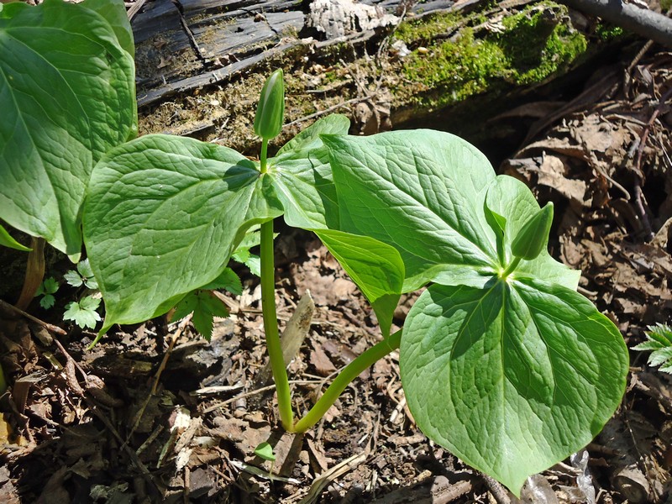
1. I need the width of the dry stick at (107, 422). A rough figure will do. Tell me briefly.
It's about 3 mm across.
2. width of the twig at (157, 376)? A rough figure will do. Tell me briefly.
Around 3 mm across.
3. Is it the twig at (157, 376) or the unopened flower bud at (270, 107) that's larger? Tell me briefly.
The twig, I'd say.
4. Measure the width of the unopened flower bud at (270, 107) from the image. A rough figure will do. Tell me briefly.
Maybe 11 mm.
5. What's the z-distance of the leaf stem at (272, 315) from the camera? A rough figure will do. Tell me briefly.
Looks like 383 mm.
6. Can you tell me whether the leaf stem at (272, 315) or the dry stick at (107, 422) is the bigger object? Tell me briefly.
The leaf stem is bigger.
